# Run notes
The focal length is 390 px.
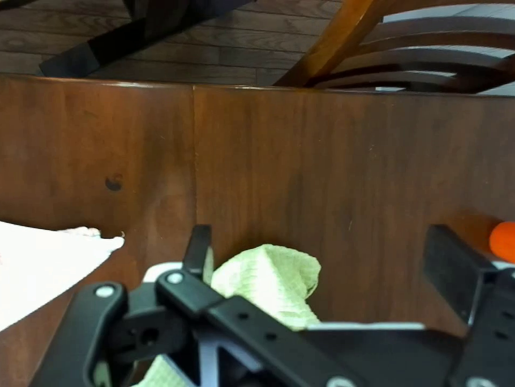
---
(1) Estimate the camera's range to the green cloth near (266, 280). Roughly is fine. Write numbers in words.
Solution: forty-six centimetres
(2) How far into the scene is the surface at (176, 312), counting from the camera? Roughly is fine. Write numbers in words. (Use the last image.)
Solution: eleven centimetres
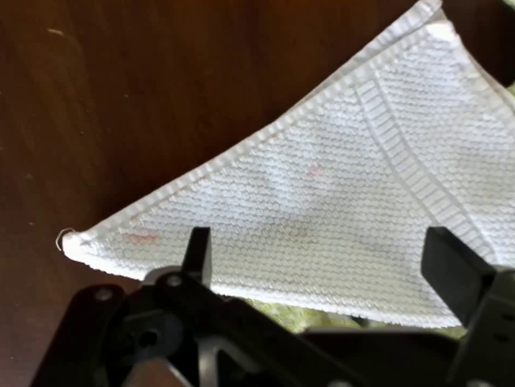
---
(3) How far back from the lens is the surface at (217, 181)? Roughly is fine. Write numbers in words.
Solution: twenty-three centimetres
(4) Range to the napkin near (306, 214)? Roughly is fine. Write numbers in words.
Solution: twenty-five centimetres
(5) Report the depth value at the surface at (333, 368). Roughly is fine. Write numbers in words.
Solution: seven centimetres
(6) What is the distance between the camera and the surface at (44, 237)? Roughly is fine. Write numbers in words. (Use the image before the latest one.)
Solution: forty-three centimetres
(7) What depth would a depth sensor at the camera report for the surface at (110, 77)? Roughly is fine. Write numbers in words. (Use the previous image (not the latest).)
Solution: one hundred sixteen centimetres
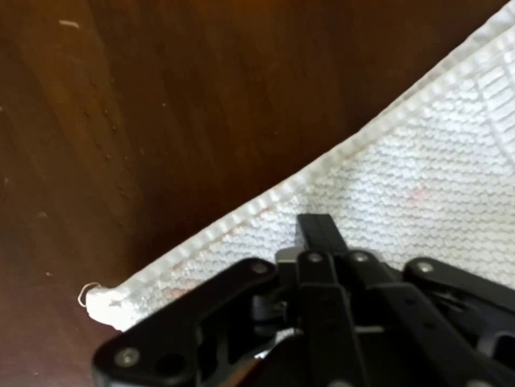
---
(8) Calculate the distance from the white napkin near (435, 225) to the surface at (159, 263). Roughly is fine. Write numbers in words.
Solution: thirteen centimetres
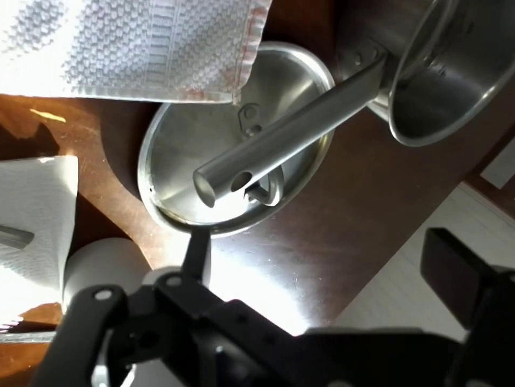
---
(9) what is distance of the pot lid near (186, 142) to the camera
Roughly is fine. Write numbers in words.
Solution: thirty centimetres
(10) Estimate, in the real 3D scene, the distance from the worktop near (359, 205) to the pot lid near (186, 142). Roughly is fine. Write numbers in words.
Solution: thirty-one centimetres
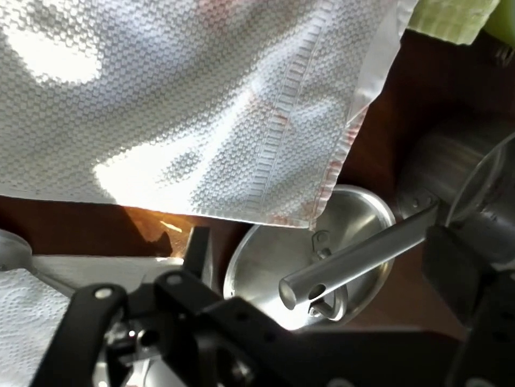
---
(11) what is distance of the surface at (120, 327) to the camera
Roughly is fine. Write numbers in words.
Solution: ten centimetres
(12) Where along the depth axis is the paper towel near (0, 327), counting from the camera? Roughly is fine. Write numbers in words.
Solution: twenty-nine centimetres
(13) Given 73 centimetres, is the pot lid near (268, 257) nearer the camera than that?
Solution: yes
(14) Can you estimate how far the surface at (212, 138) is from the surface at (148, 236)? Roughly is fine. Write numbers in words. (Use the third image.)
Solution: five centimetres
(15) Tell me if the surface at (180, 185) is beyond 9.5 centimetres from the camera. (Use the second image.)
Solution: yes
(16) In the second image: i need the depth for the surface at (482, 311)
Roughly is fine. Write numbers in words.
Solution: nine centimetres
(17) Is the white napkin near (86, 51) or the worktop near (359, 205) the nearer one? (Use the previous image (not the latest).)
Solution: the white napkin
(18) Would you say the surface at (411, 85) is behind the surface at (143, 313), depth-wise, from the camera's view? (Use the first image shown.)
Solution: yes
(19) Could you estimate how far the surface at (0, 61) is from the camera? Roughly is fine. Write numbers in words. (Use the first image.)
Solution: one hundred nine centimetres
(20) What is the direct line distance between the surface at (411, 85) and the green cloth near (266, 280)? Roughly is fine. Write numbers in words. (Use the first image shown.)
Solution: forty-eight centimetres
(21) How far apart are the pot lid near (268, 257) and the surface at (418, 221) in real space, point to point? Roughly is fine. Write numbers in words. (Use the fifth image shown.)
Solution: thirteen centimetres
